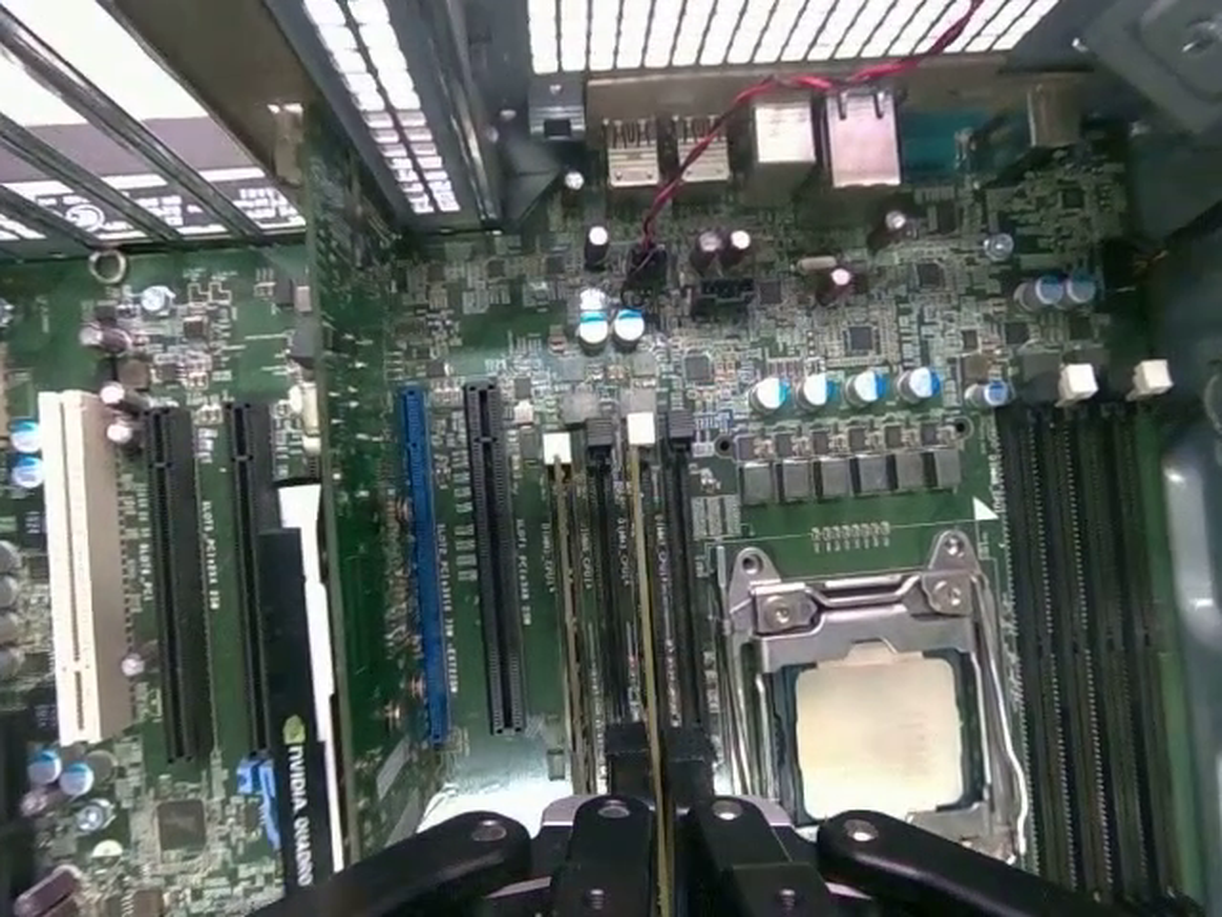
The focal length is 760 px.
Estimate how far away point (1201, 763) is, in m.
0.204
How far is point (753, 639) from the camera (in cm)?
19.9
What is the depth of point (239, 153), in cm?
15.3
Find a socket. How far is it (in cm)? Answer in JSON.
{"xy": [879, 707], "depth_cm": 19.7}
